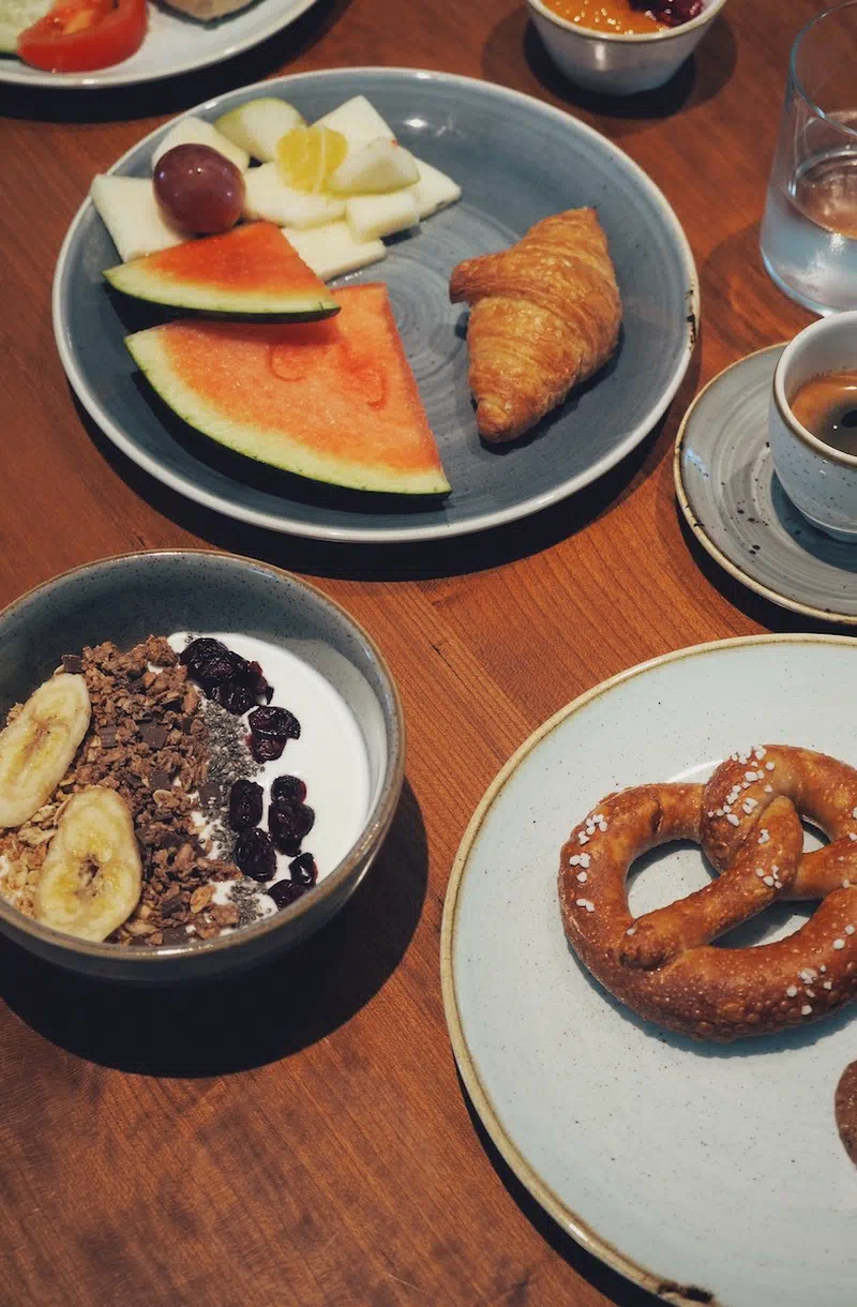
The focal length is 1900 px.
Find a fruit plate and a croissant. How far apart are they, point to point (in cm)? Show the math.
Fruit plate: at (415, 272), depth ≈ 84.5 cm
Croissant: at (539, 319), depth ≈ 78.4 cm
Offset in the image plane ≈ 6.0 cm
Depth offset = 84.5 − 78.4 = 6.1 cm
Distance = √(offset in the image plane² + depth offset²) = √(6.0² + 6.1²) = 8.6 cm
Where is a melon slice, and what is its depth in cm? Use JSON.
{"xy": [303, 393], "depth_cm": 78.9}
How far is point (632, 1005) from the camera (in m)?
0.64
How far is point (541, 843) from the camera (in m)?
0.68
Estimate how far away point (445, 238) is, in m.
0.86
